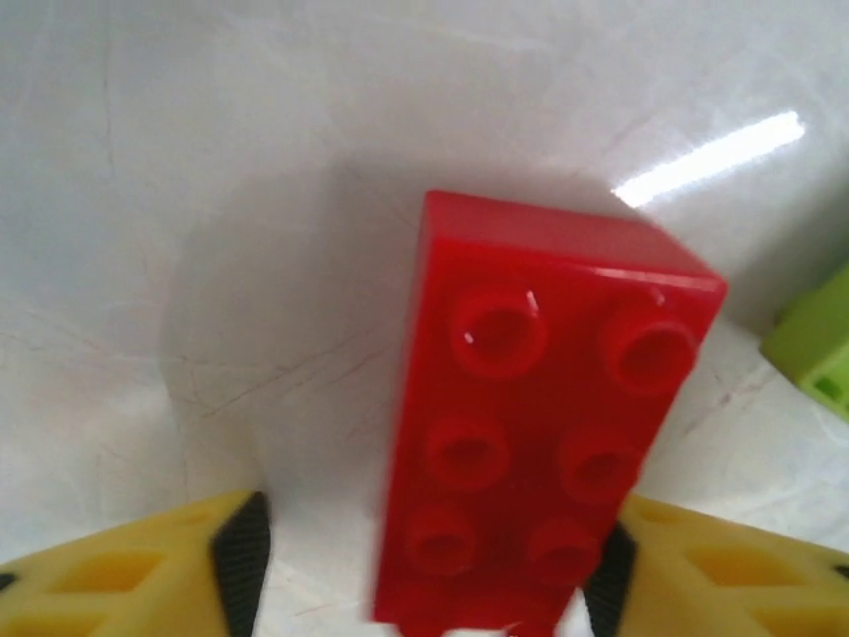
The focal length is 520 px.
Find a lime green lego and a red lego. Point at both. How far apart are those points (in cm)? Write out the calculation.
Lime green lego: at (809, 344), depth: about 6.6 cm
Red lego: at (561, 324), depth: about 5.4 cm
Difference across the image: about 3.5 cm
Depth difference = 6.6 - 5.4 = 1.2 cm
Straight-line distance = sqrt(difference across the image^2 + depth difference^2) = sqrt(3.5^2 + 1.2^2) = 3.7 cm
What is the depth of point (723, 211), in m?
0.068
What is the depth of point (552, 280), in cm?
5.2
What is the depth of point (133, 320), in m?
0.075
